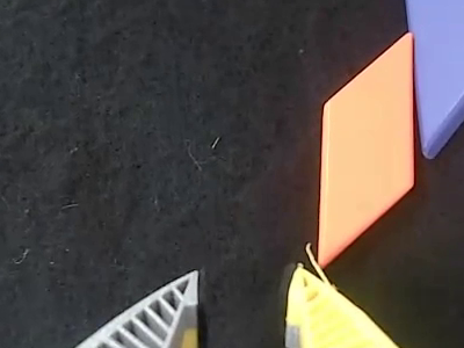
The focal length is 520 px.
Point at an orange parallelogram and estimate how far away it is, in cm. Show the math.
Location: (367, 120)
Edges: (323, 147), (413, 151)
Size in the image = √((413 − 323)² + (151 − 147)²) = 90 px
Real size ≈ 2.5 cm
Depth = focal length × real size / size in the image = 520 × 2.5 / 90 = 14.4 cm
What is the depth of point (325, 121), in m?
0.156
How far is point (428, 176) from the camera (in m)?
0.149
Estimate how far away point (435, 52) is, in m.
0.144
